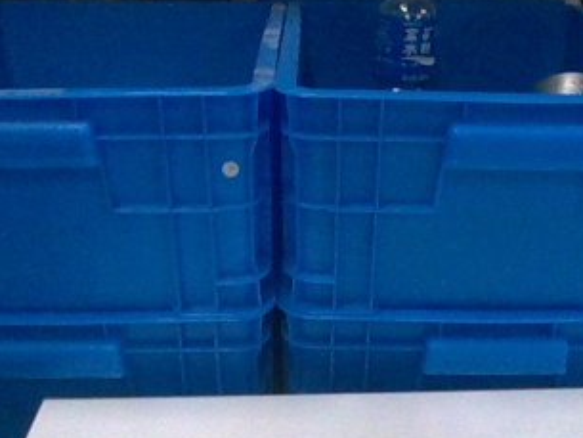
**How much distance separates the camera from the point at (394, 404)?**
53 centimetres

**In this picture, how far from the camera is the point at (130, 190)?**
50 centimetres

**What depth does the camera see the point at (316, 182) at?**
51 centimetres

**Is the point at (245, 178) out past 20 centimetres from the camera?**
yep

**What is the distance between the camera and the point at (532, 180)?**
50 centimetres

**What's the distance from my viewpoint to the point at (121, 167)?**
49 centimetres

